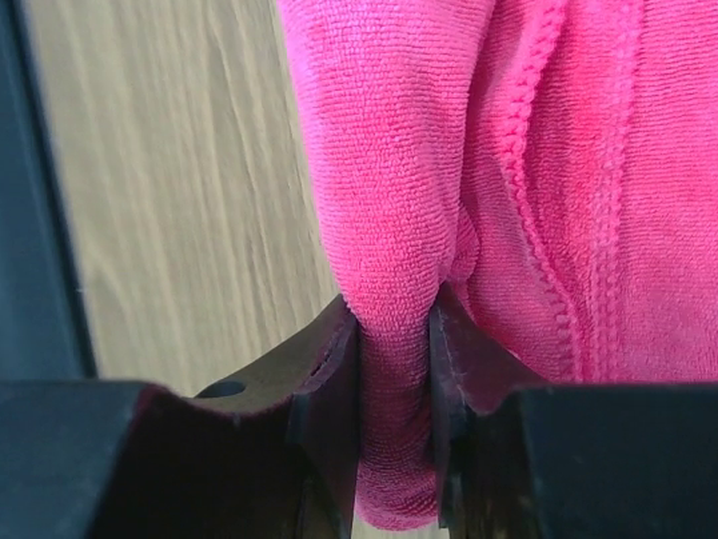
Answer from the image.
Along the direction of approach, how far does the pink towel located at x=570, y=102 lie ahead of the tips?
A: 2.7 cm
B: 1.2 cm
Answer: A
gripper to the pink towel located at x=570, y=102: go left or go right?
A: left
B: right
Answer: B
